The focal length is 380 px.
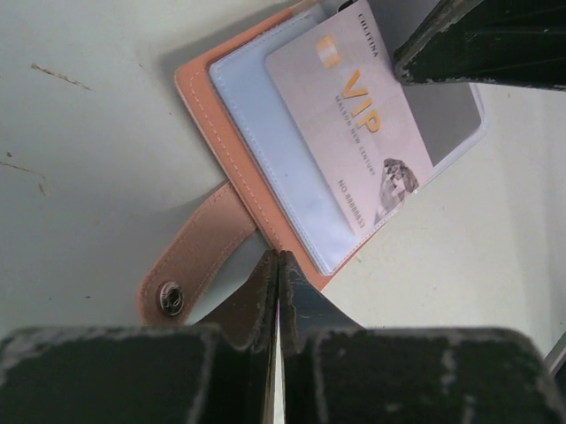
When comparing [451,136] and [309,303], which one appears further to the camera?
[451,136]

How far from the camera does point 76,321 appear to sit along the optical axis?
114 millimetres

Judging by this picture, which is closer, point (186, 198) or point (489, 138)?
point (186, 198)

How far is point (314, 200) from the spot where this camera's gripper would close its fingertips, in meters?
0.03

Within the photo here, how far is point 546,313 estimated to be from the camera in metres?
0.31

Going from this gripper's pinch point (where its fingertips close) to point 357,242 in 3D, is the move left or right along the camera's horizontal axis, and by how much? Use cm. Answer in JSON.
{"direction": "right", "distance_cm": 3.4}

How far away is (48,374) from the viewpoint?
0.101 feet

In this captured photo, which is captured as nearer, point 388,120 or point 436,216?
point 388,120

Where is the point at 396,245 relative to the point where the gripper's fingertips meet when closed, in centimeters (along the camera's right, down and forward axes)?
(6.1, -0.1, 5.0)

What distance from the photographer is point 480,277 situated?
25.0 cm

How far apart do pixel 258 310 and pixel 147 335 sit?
0.06 meters

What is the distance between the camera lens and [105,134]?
117 millimetres

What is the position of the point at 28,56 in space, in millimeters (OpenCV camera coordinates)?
(-71, -43, 105)

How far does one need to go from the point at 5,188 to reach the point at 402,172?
5.90 inches

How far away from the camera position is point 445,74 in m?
0.15

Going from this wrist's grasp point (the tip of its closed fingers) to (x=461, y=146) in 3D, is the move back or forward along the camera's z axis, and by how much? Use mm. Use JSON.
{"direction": "forward", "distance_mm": 40}

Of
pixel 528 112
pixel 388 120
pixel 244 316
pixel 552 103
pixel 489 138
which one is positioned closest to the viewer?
pixel 244 316

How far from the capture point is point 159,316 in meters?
0.12

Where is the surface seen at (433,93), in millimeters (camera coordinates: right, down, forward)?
(70, -55, 176)

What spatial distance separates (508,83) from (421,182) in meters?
0.06

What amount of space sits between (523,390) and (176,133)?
4.77 inches

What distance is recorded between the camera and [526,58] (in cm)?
13.6

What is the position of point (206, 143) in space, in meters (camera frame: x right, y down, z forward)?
(-0.027, -0.024, 0.136)

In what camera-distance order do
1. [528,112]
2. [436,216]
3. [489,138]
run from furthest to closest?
[528,112]
[489,138]
[436,216]

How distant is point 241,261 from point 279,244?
0.62 inches

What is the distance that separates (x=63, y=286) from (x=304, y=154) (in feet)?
0.31

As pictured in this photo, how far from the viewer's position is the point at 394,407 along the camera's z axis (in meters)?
0.03
